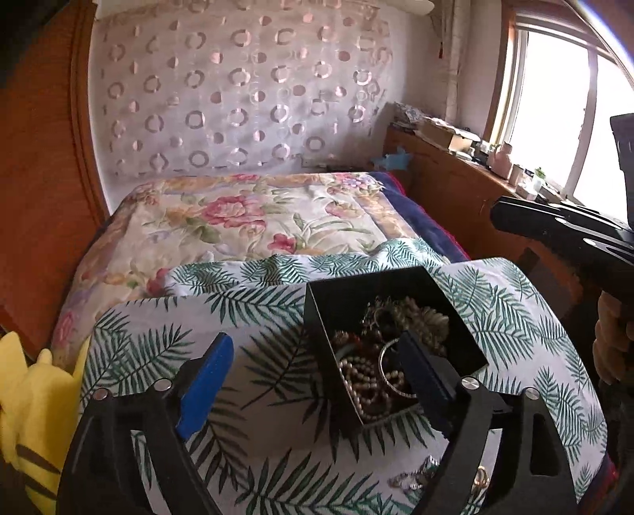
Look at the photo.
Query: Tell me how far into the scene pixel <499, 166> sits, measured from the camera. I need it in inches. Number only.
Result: 45.2
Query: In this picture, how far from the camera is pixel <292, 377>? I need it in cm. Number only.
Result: 19.9
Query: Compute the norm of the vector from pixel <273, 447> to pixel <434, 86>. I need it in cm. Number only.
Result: 240.5
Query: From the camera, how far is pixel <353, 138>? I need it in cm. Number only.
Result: 180.8
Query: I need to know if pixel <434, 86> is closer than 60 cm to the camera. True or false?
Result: false
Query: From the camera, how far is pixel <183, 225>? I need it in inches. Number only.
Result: 31.7
